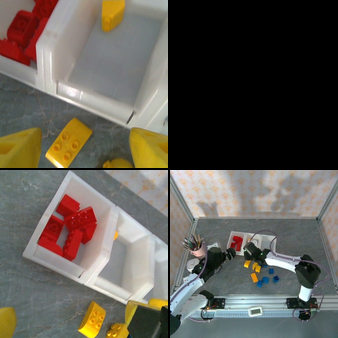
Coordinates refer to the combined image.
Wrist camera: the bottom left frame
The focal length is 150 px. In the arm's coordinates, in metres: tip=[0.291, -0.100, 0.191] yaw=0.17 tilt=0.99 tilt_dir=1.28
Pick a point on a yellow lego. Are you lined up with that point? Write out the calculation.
Yellow lego: at (92, 319)
Where the gripper would land if it went straight down: (25, 318)
Offset right in the image ≈ 0.114 m
Offset up in the image ≈ -0.002 m
Image right, in the arm's axes = (cos(yaw), sin(yaw)) = (cos(0.17), sin(0.17)) = (0.986, 0.169)
Image up, in the arm's axes = (-sin(yaw), cos(yaw)) = (-0.169, 0.986)
Move = offset right * image right + offset up * image up = 0.114 * (0.986, 0.169) + (-0.002) * (-0.169, 0.986) = (0.113, 0.017) m
New position = tip + move = (0.291, -0.100) + (0.113, 0.017) = (0.404, -0.083) m
Length of the move = sqrt(0.113^2 + 0.017^2) = 0.114 m
Lined up (within 0.02 m)? 0.114 >= 0.02, so no
